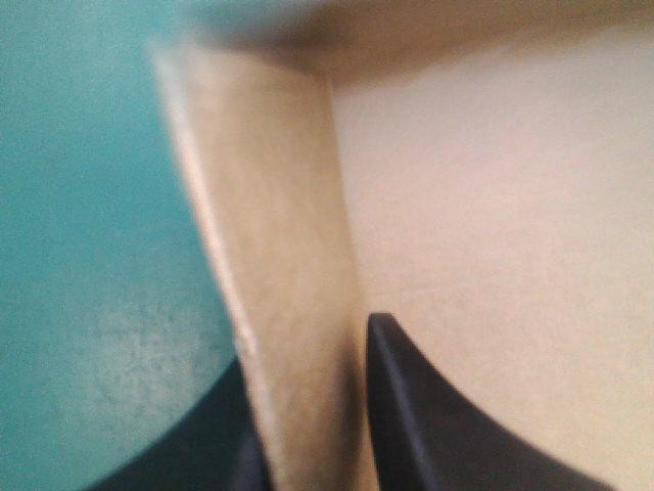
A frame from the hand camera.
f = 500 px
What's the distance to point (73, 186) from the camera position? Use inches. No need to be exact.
Looks like 8 inches.

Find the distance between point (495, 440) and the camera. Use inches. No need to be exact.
About 3 inches from the camera.

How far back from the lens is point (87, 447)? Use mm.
Close to 202 millimeters.

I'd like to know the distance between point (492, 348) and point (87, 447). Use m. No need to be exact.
About 0.16 meters apart.

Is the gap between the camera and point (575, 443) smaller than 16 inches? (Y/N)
Y.

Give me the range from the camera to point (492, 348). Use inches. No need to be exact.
The depth is 7 inches.

